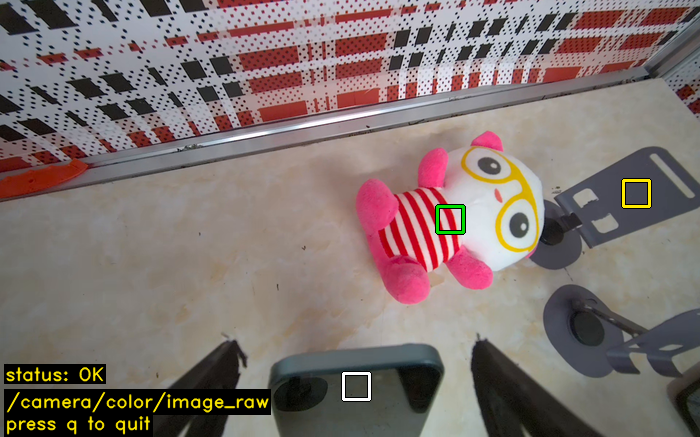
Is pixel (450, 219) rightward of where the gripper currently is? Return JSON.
{"estimate": true}
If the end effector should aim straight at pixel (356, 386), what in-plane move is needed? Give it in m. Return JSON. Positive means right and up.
{"right_m": 0.001, "up_m": -0.012}
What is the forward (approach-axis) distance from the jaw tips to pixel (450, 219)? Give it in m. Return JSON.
{"estimate_m": 0.141}
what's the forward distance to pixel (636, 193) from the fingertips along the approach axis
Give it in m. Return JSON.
{"estimate_m": 0.142}
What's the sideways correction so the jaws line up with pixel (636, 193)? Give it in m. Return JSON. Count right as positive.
{"right_m": 0.255}
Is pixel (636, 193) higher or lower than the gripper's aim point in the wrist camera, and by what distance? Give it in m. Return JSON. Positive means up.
{"up_m": 0.006}
